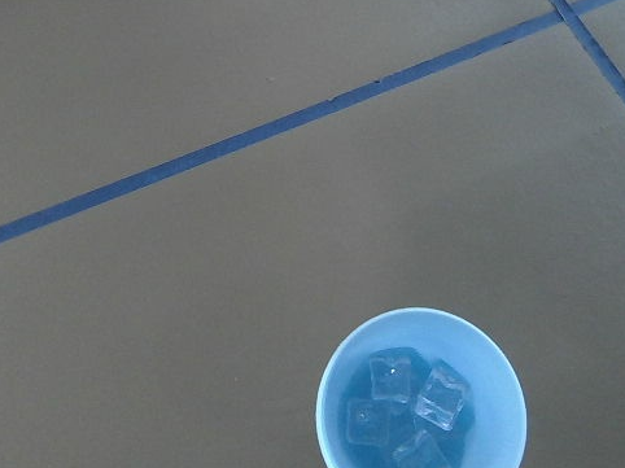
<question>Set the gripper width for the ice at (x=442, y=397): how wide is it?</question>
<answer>0.7 inches</answer>
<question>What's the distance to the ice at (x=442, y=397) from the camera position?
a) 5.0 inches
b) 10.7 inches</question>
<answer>b</answer>
